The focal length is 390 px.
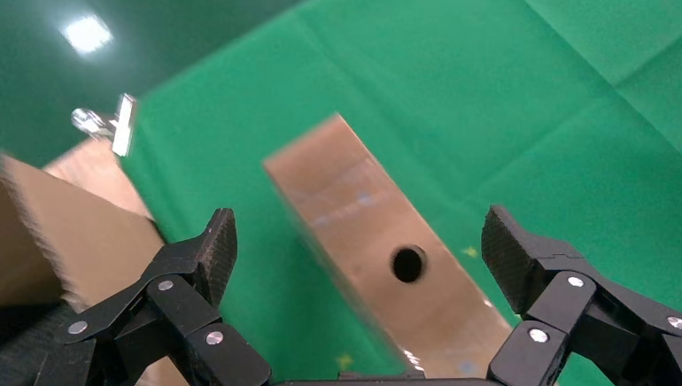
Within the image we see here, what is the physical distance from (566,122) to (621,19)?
17.0cm

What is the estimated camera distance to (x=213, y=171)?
0.437 m

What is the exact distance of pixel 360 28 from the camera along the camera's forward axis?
0.483 meters

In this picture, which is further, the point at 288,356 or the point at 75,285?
the point at 288,356

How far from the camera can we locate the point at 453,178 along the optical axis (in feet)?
1.497

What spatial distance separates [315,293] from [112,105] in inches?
12.60

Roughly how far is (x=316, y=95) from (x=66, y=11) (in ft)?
1.055

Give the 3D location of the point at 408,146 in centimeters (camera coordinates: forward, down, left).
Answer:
(45.9, -5.5, -8.0)

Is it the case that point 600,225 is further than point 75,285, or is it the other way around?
point 600,225

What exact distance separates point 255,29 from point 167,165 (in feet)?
0.641

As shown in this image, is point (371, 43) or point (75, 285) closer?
point (75, 285)

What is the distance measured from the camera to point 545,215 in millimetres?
455

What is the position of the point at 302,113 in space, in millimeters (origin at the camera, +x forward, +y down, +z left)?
(456, -93, 46)

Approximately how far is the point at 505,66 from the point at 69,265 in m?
0.496

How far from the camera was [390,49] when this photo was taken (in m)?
0.480

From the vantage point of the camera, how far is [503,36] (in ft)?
1.623

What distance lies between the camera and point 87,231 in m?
0.281

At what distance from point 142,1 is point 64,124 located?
177mm

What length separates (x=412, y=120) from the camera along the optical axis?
46.5 cm

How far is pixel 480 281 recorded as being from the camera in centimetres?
43.8

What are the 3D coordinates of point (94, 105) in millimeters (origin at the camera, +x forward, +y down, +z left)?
(441, -101, 287)
